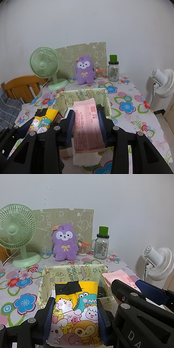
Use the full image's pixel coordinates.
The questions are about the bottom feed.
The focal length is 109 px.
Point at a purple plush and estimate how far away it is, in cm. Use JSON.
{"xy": [65, 244], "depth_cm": 56.1}
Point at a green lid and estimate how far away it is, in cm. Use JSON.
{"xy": [103, 231], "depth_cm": 53.7}
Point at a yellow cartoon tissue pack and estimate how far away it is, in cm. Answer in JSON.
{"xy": [76, 313], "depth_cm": 9.7}
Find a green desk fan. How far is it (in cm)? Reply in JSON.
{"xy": [14, 233], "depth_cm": 39.3}
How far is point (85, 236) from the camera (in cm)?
67.6
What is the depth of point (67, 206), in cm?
56.5
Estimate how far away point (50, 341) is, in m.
0.083
